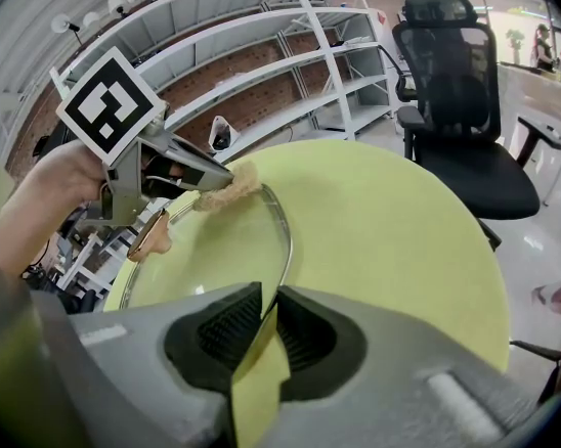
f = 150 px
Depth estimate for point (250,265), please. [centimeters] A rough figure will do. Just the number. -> 15
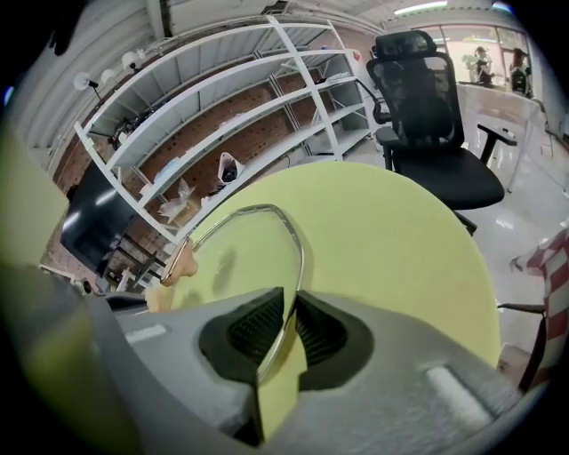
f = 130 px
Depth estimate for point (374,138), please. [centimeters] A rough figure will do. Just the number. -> 188
